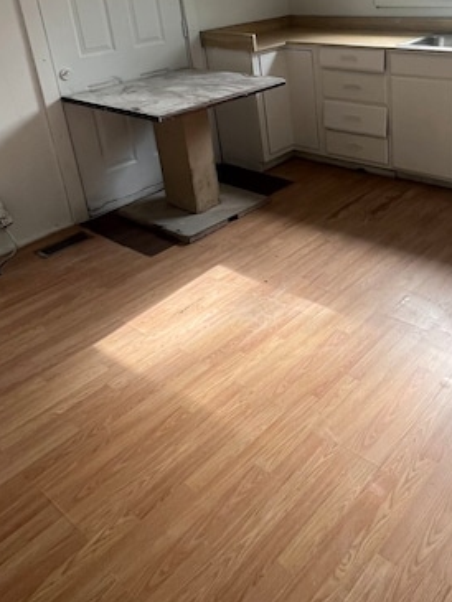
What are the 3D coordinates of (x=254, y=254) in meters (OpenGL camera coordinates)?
(0.16, 0.26, -2.99)

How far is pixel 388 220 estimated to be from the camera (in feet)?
10.1

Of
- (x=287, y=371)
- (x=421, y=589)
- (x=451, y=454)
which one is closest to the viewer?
(x=421, y=589)

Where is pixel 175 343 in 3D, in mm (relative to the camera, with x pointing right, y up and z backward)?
(-180, -141, -2489)

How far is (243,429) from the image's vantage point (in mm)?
2032

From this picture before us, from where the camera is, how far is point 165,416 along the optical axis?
2.15 metres

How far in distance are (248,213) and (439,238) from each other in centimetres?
115

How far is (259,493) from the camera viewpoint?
1.82m

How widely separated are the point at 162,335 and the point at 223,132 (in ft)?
6.71

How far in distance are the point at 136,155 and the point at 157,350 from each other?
1.72 m

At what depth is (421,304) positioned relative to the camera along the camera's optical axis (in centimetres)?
241

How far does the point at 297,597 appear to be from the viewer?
5.13 ft

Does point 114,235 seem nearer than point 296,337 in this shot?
No

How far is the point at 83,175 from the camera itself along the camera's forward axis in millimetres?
3572

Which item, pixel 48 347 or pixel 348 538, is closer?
pixel 348 538

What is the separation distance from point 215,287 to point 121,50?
1.72m

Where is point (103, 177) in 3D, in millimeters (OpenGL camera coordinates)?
(-738, 799, -3652)

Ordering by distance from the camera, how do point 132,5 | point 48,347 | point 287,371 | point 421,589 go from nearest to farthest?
point 421,589, point 287,371, point 48,347, point 132,5

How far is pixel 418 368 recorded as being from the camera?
2.10m

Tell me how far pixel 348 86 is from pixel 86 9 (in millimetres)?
1628

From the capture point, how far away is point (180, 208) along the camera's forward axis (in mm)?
3532

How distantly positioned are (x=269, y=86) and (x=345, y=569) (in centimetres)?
246
